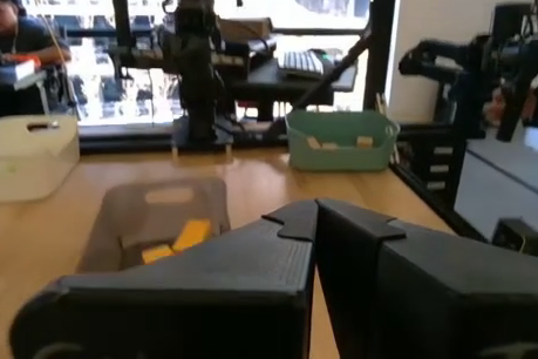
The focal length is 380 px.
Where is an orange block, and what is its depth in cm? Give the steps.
Position in the image: (197, 230)
Opposite edges: (176, 239), (210, 224)
Apparent size = √((210 - 176)² + (239 - 224)²) = 37 px
Actual size ≈ 4.4 cm
Depth = focal length × actual size / apparent size = 380 × 4.4 / 37 = 45.2 cm
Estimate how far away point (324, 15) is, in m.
3.303
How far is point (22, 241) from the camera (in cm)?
48.8
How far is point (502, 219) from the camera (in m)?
0.455
